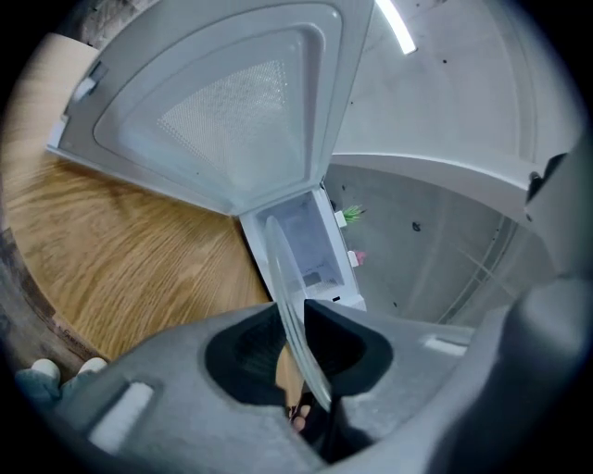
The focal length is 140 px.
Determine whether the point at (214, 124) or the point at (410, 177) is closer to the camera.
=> The point at (214, 124).
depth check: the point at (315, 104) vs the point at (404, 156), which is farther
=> The point at (404, 156).
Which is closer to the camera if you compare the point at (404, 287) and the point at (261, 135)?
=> The point at (261, 135).
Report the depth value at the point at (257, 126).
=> About 0.119 meters.
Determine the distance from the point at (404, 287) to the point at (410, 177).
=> About 3.315 meters.
